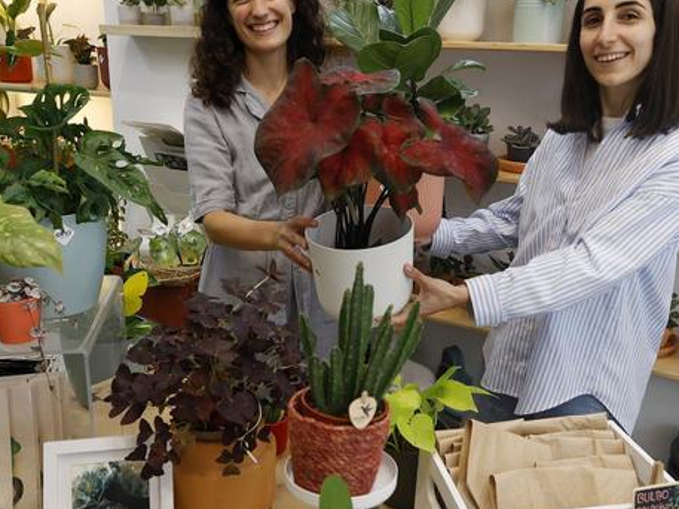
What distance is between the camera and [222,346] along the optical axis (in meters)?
0.94

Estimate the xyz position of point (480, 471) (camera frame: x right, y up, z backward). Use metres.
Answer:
(0.21, -0.32, -1.01)

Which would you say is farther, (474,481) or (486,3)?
(486,3)

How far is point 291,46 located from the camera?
72.1 inches

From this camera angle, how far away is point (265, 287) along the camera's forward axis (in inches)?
43.7

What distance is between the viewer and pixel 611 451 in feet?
3.50

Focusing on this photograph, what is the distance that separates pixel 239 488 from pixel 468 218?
89 cm

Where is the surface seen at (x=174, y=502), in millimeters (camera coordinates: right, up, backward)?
(-245, -372, -1037)

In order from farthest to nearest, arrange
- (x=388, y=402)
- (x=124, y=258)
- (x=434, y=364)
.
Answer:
(x=434, y=364) → (x=124, y=258) → (x=388, y=402)

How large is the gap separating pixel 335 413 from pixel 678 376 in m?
1.64

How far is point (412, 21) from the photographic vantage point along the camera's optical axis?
3.31 ft

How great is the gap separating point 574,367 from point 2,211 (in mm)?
1096

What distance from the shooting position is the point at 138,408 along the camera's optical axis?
946 mm

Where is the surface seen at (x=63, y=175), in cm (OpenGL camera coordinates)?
(-50, 14, -128)

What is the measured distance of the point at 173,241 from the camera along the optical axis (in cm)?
242

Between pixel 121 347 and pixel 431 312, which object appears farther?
pixel 121 347

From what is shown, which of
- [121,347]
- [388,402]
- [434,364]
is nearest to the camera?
[388,402]

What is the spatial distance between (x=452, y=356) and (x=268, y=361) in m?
1.41

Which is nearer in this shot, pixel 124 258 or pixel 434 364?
pixel 124 258

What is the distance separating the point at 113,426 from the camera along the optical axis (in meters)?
1.40

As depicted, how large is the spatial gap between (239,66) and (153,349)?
102 centimetres

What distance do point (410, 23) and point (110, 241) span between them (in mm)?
1691

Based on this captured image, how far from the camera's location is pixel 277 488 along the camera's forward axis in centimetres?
123
